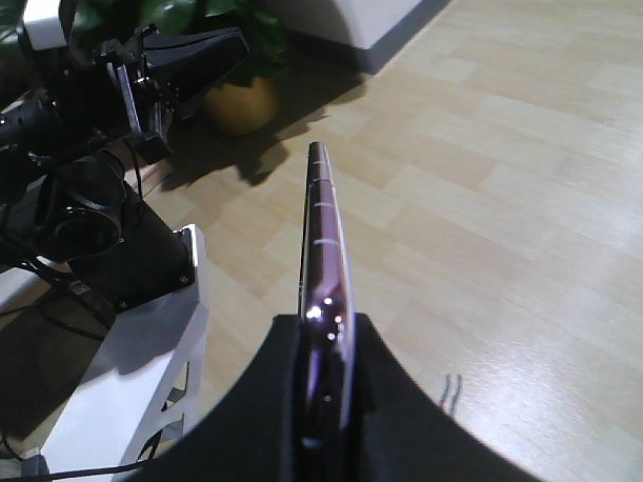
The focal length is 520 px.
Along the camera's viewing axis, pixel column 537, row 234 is 1327 millimetres out.
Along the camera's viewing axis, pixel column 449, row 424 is 75 millimetres out.
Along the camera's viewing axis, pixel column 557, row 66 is 1650 millimetres out.
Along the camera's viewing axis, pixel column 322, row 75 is 2027 millimetres out.
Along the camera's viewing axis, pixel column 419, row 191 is 1535 millimetres out.
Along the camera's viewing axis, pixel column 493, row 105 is 1639 millimetres out.
